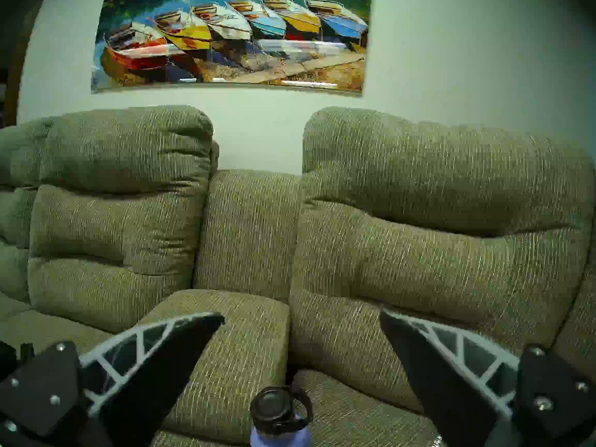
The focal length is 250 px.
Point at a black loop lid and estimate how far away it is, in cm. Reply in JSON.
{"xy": [273, 415], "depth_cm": 24.8}
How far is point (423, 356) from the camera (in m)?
0.083
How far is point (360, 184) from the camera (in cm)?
57.6
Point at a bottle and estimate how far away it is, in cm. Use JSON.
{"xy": [280, 434], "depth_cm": 25.4}
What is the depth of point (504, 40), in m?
0.737
